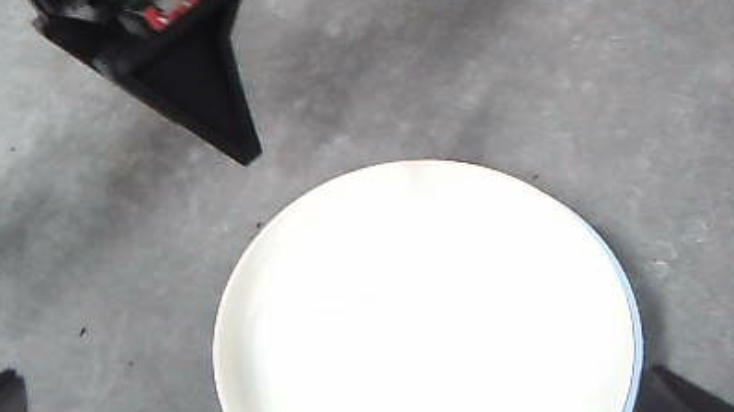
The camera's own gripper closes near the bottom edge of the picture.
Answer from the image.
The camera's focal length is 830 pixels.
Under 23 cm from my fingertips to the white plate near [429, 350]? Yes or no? no
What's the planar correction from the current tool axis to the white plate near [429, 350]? right by 5.1 cm and down by 15.8 cm
